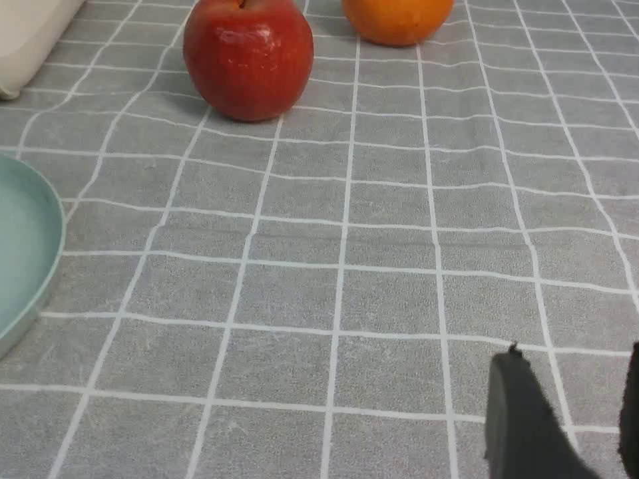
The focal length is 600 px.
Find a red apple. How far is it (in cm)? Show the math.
Position in the image: (247, 35)
Edge pixels: (184, 60), (312, 60)
Size in the image = 312 - 184 = 128 px
Physical size ~ 7.7 cm
Distance = focal length * physical size / size in the image = 600 * 7.7 / 128 = 36.1 cm
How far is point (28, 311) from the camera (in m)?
0.251
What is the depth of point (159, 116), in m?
0.385
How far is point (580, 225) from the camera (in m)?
0.328
